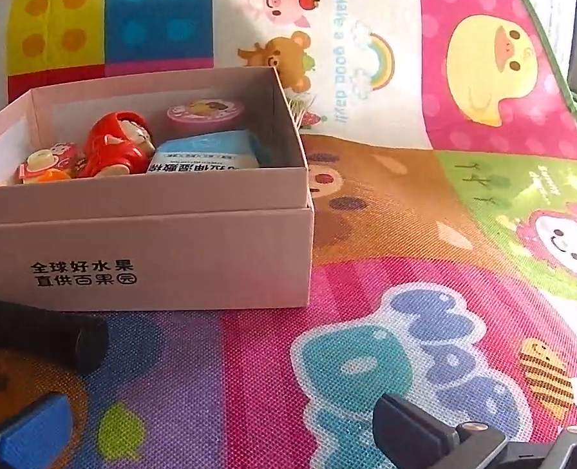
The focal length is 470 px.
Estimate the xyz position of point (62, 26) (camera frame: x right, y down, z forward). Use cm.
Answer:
(-20.6, -20.4, 39.1)

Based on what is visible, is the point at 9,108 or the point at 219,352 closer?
the point at 219,352

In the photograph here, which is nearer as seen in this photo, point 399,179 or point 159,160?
point 159,160

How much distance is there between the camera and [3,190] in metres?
0.178

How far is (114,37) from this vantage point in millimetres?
400

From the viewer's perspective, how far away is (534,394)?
175 millimetres

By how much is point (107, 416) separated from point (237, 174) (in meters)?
0.107

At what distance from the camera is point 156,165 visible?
0.800 feet

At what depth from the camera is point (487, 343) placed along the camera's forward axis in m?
0.201

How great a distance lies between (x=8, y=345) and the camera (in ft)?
0.628

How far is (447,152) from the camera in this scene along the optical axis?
0.438 metres

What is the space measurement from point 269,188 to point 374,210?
126 millimetres

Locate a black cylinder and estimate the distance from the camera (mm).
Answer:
(41, 328), 182 mm

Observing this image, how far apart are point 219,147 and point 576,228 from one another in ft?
1.047

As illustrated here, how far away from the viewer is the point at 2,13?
383 mm

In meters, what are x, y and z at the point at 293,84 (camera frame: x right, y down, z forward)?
(0.007, -0.140, 0.436)

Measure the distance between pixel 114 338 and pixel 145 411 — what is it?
4.6cm
